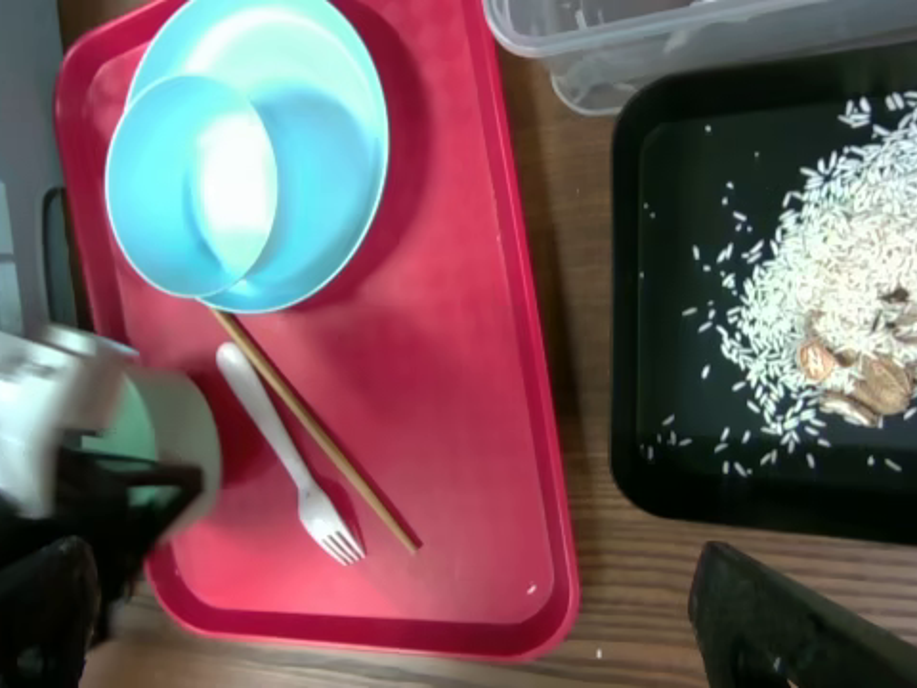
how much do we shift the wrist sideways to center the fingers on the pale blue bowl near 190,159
Something like 12.8 centimetres left.
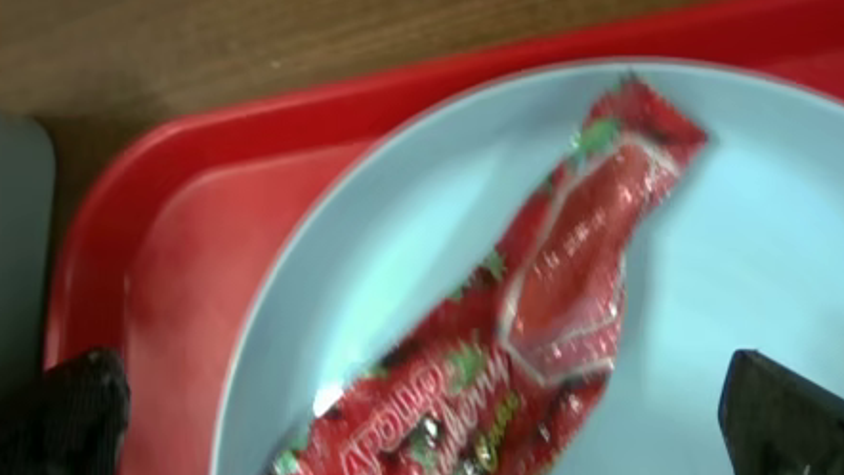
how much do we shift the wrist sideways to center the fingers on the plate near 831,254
Something like 8.9 centimetres right.
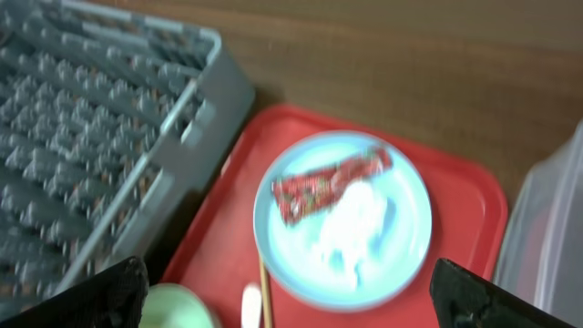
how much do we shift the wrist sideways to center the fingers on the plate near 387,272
Something like 9.4 centimetres right.
